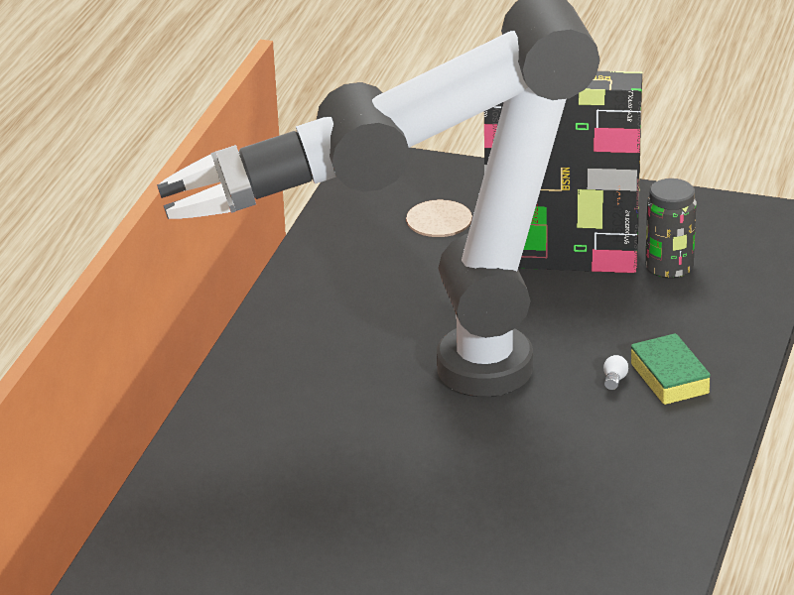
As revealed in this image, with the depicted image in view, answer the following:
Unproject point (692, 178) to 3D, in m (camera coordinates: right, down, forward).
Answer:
(0.552, -0.223, 4.658)

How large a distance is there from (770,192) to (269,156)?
1936mm

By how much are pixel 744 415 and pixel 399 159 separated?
53.9cm

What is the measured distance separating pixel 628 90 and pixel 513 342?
35.0 centimetres

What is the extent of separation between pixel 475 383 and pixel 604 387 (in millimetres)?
162

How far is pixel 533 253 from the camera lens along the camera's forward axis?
3289 millimetres

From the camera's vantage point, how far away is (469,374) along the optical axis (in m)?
3.052

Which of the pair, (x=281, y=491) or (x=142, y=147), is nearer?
(x=281, y=491)

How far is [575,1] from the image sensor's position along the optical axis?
5.265 meters

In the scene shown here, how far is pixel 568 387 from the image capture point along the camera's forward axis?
10.107ft

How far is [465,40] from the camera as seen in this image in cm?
513.7

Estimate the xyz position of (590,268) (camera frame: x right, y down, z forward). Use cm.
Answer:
(25.5, -3.9, 329.2)

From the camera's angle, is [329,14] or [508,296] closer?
[508,296]

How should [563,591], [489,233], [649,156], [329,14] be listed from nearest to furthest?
[563,591]
[489,233]
[649,156]
[329,14]

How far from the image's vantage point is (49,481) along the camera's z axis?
302.0 centimetres

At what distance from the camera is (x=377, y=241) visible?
132.73 inches

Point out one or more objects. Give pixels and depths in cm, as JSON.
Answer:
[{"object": "bulb", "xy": [614, 371], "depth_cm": 306.5}, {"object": "jar", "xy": [670, 228], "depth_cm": 322.5}]

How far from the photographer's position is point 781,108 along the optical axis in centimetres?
486.3
